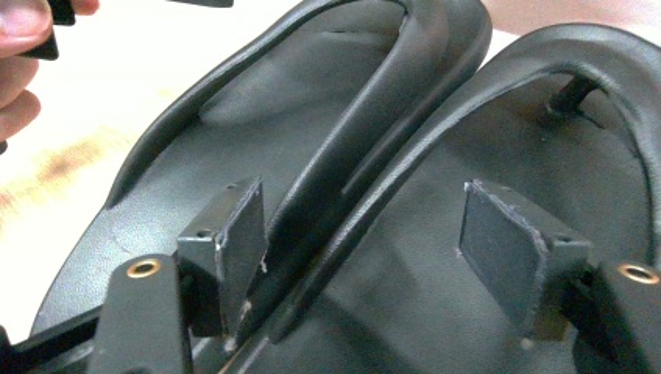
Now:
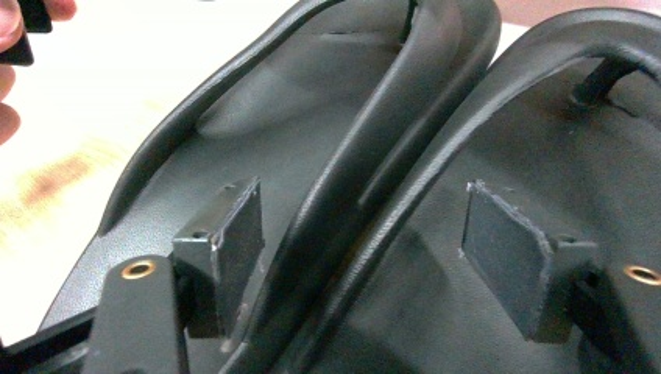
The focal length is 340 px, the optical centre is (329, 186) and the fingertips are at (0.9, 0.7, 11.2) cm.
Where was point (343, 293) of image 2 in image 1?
[319, 269]
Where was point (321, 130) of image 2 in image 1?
[315, 123]
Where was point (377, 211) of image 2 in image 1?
[355, 201]
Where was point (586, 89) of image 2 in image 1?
[562, 99]
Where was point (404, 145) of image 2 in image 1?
[388, 142]
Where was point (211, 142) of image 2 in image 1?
[212, 129]
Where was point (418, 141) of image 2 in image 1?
[400, 138]
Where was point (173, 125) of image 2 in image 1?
[178, 113]
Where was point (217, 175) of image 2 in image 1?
[216, 160]
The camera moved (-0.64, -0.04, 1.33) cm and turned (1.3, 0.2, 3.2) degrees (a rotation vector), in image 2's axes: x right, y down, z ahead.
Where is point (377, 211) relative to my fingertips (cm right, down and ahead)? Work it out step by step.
In image 1: (355, 201)
Lens distortion: small
Without the rotation = (355, 201) rotated by (-1.3, -0.2, -3.2) degrees = (355, 207)
Parallax in x = 355 - 377 = -22 px
Pixels from centre = 355 - 329 = 26 px
Depth = (focal length × move right - pixels from centre × move ahead) / parallax = (340 × (-0.64) - 26 × 1.33) / (-22) = (-217.6 - 34.58) / (-22) = -252.18 / (-22) = 11.5 cm
Right of the camera = (x - centre x) × depth / focal length = (377 - 329) × 11.5 / 340 = 1.6 cm
Down from the camera = (y - centre y) × depth / focal length = (211 - 186) × 11.5 / 340 = 0.8 cm
From the fingertips = (right, down, depth) - fingertips = (1.6, 0.8, 11.5) - (0.9, 0.7, 11.2) = (0.7, 0.1, 0.3) cm
Between the fingers? yes
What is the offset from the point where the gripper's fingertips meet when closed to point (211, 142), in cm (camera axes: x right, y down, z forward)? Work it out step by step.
In image 1: (212, 129)
Lens distortion: small
Without the rotation = (212, 129) rotated by (-1.3, -0.2, -3.2) degrees = (208, 143)
Parallax in x = 208 - 211 = -3 px, too small to triangulate
Estimated depth ≈ 18.5 cm
Right of the camera = (x - centre x) × depth / focal length = (211 - 329) × 18.5 / 340 = -6.4 cm
Down from the camera = (y - centre y) × depth / focal length = (142 - 186) × 18.5 / 340 = -2.4 cm
From the fingertips = (right, down, depth) - fingertips = (-6.4, -2.4, 18.5) - (0.9, 0.7, 11.2) = (-7.3, -3.1, 7.3) cm
Between the fingers? no
